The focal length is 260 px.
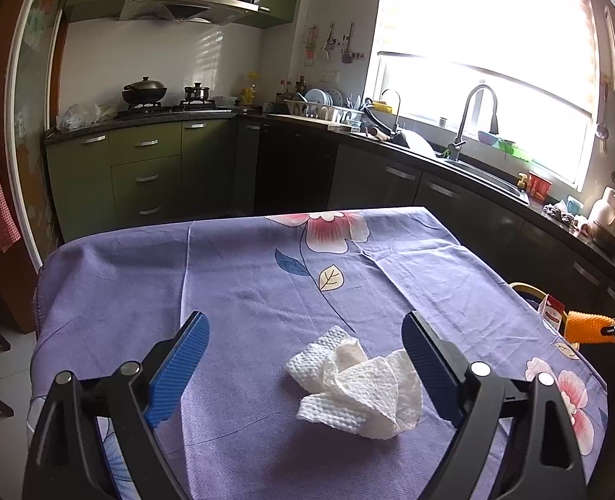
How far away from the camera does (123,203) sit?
1260 millimetres

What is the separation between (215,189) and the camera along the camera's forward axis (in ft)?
5.535

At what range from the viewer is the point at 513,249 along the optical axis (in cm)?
65.7

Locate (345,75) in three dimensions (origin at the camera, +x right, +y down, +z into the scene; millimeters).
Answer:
(255, -1169, 1466)

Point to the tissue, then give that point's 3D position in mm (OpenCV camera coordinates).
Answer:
(358, 388), at (33, 89, 151)

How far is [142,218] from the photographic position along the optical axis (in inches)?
54.96

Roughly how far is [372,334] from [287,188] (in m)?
1.223

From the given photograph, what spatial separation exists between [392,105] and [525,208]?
111.2 centimetres

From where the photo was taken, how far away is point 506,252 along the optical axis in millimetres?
677

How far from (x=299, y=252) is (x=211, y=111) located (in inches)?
58.54

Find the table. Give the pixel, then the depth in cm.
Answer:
(230, 290), 26.1 cm

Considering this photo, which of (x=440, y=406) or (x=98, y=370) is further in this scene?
(x=98, y=370)

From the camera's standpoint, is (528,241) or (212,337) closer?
(212,337)

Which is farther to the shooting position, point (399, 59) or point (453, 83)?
point (399, 59)

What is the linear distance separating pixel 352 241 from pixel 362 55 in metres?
1.594

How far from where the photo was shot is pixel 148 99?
4.034 feet

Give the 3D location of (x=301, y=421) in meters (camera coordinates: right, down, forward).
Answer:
(-0.004, 0.121, 0.157)

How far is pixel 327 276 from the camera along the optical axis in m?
0.308

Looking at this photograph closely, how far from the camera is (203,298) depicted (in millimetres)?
243
